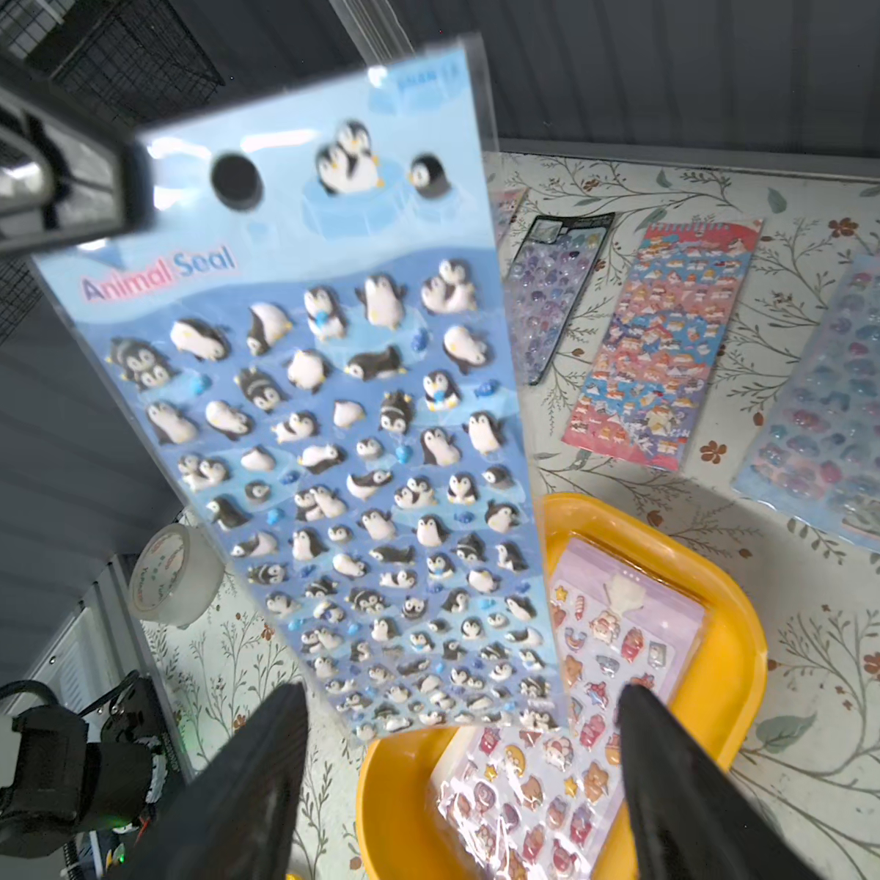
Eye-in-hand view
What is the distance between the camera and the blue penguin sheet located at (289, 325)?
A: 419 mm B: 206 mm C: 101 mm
C
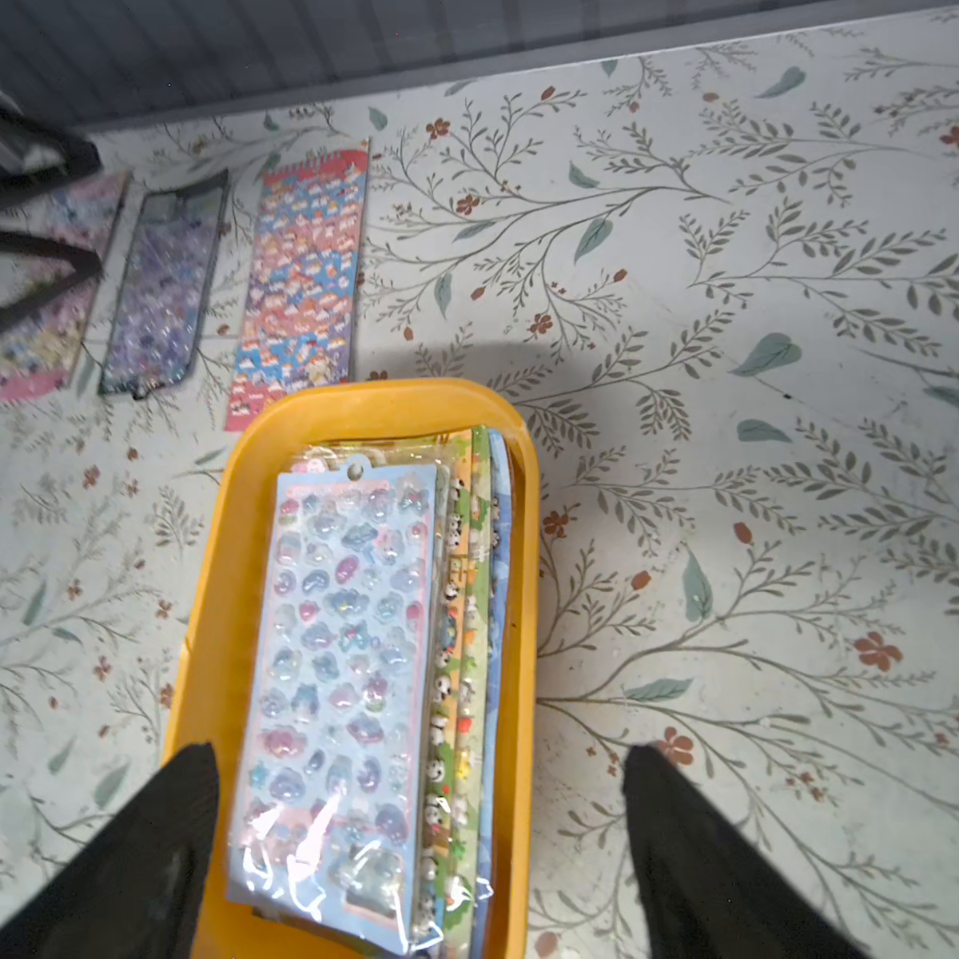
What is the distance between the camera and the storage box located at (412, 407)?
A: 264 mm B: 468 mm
A
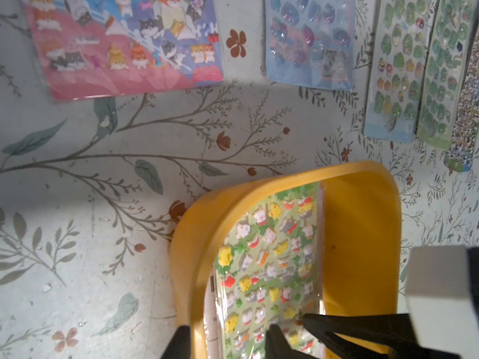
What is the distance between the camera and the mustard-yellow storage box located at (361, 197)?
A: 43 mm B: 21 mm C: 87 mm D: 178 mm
D
